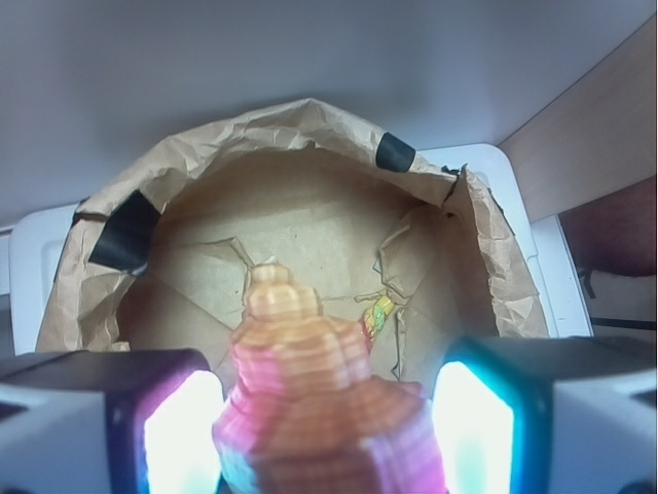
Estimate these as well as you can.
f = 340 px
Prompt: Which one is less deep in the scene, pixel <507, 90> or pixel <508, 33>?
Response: pixel <508, 33>

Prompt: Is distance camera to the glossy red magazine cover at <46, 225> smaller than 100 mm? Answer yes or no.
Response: I can't tell, because I don't see any glossy red magazine cover.

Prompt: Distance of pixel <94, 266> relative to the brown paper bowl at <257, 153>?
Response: 107 mm

